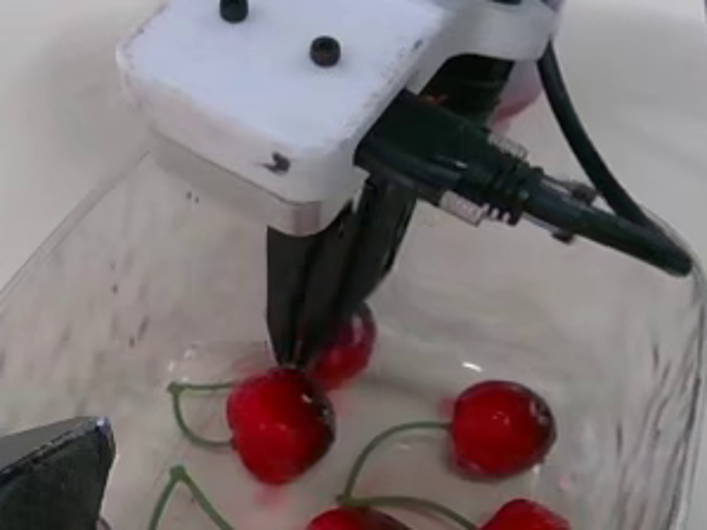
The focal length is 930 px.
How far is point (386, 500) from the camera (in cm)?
25.6
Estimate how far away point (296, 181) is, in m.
0.155
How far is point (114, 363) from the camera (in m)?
0.281
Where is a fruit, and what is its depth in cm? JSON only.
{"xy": [502, 431], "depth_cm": 26.0}
